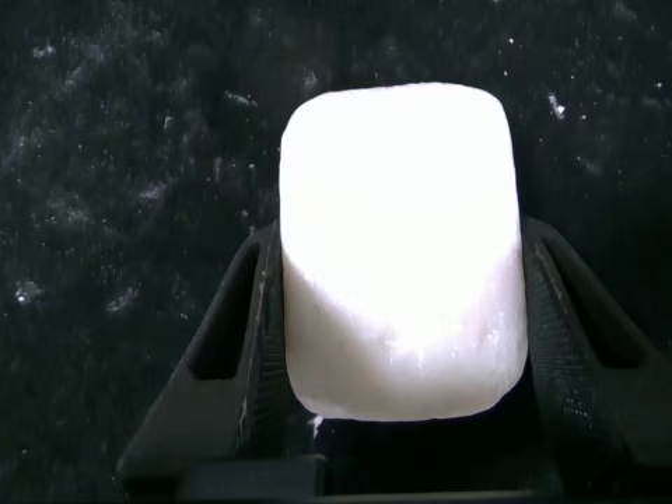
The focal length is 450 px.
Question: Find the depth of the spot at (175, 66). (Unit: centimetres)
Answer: 14.5

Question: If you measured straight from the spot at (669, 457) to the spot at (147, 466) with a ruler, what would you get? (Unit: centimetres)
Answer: 7.8

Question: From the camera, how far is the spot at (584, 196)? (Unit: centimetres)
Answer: 13.1

